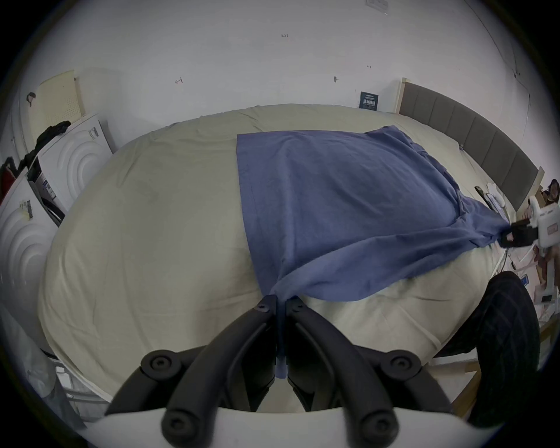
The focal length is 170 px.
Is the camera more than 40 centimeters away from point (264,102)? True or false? true
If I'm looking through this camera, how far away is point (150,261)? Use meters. about 0.186 meters
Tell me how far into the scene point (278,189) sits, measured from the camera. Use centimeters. about 26.0 centimeters
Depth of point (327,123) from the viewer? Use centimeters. about 51.6 centimeters
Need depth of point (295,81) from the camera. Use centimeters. about 78.3 centimeters
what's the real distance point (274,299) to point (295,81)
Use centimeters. about 117.3 centimeters
